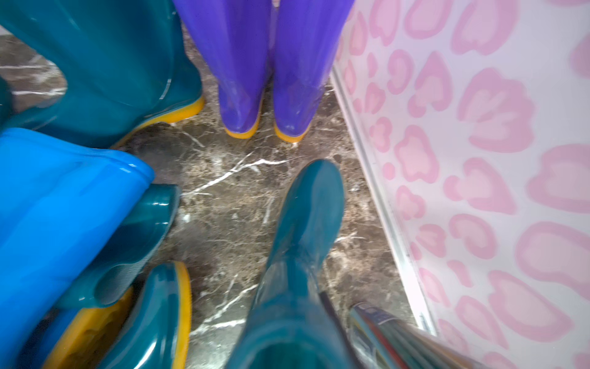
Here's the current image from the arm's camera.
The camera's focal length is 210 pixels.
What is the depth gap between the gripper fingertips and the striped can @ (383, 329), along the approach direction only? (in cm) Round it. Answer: 8
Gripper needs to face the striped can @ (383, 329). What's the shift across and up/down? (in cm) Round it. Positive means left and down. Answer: [-10, 16]
